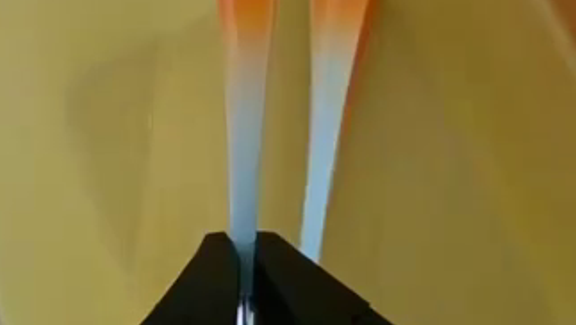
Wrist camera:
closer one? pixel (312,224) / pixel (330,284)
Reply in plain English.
Pixel (330,284).
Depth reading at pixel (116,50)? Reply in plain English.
Approximately 18.7 cm.
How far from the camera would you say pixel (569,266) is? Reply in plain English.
The camera is 17.6 cm from pixel (569,266).
